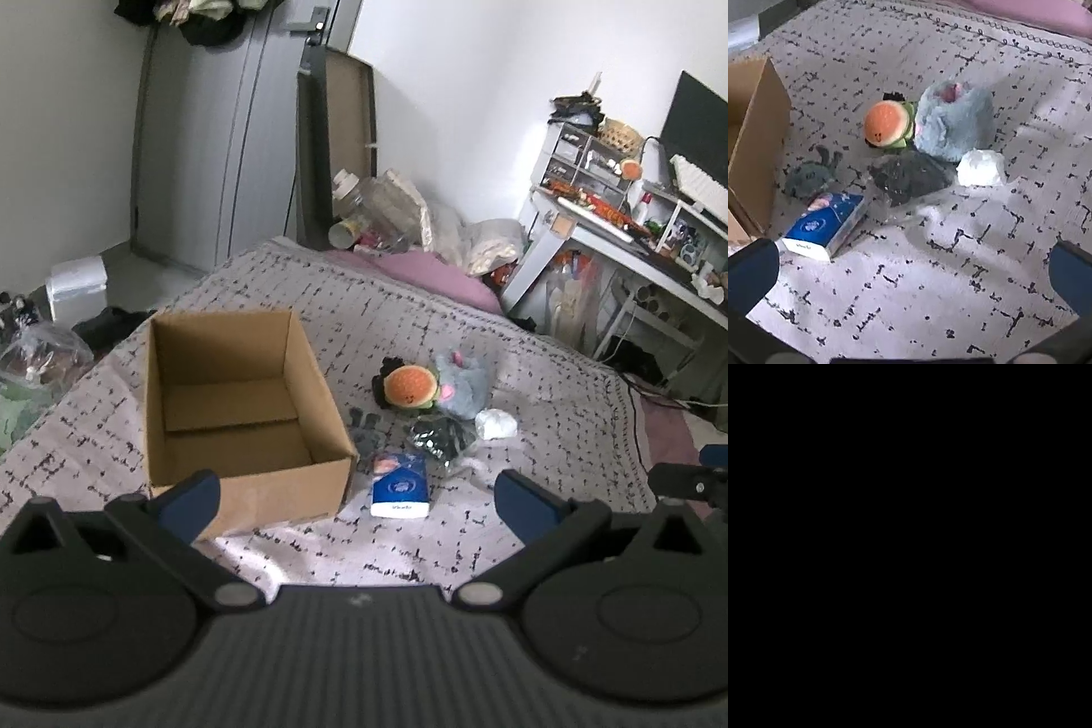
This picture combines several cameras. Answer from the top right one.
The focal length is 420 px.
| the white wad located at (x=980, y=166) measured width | 0.047m |
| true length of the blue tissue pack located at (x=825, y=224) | 0.077m |
